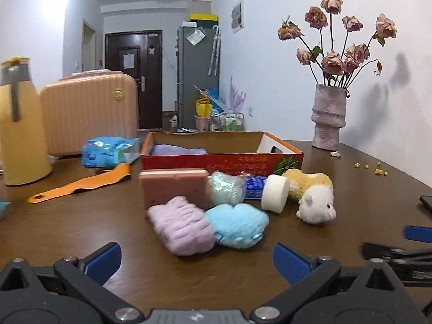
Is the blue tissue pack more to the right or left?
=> Left
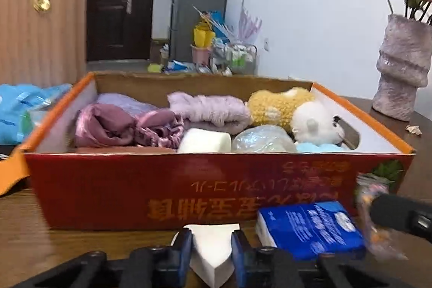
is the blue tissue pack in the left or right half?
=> Right
